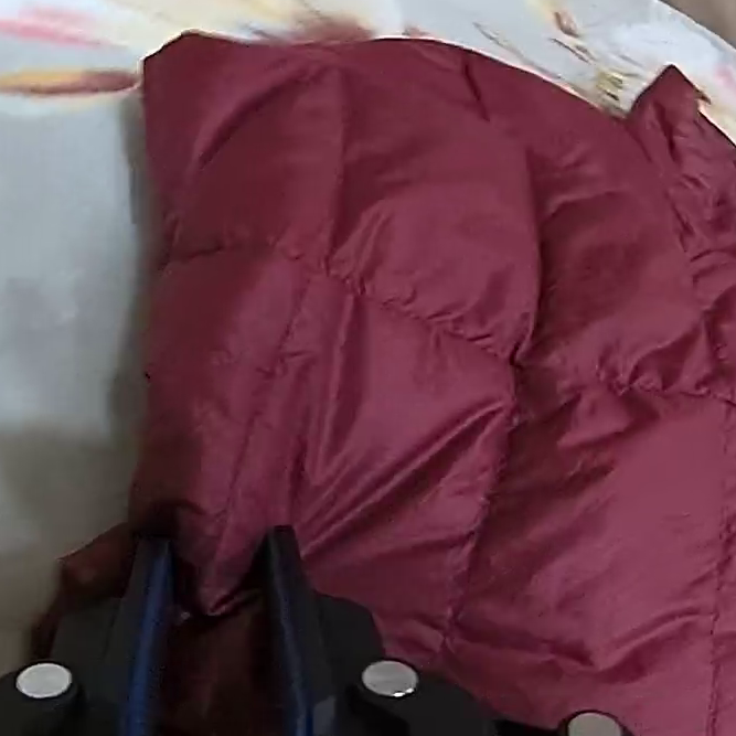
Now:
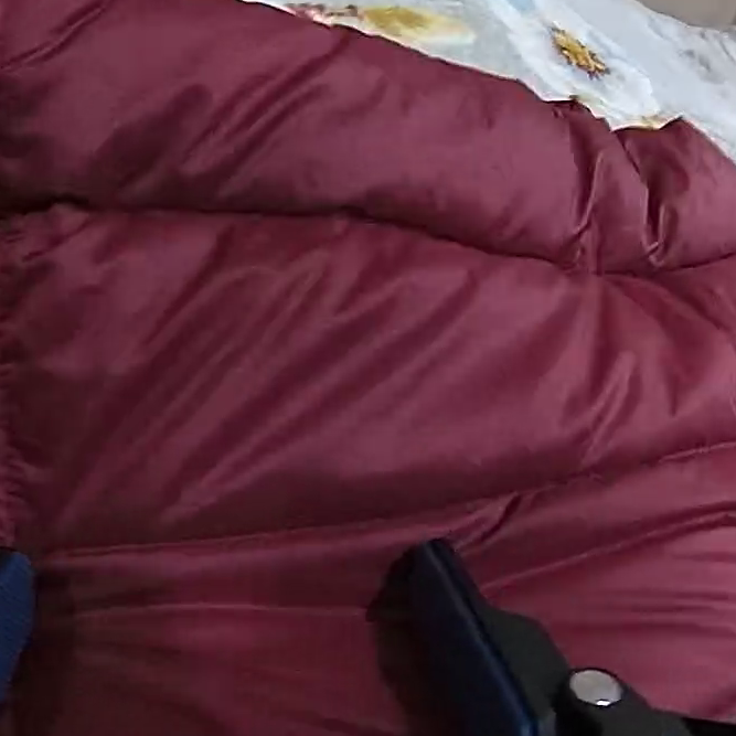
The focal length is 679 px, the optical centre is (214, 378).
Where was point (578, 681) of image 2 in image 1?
on the gripper
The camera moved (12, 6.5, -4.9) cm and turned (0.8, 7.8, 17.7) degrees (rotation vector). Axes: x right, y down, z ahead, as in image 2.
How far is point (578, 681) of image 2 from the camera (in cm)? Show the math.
Same point in image 1: it moves with the camera, so can't triangulate
Depth ≈ 6.7 cm
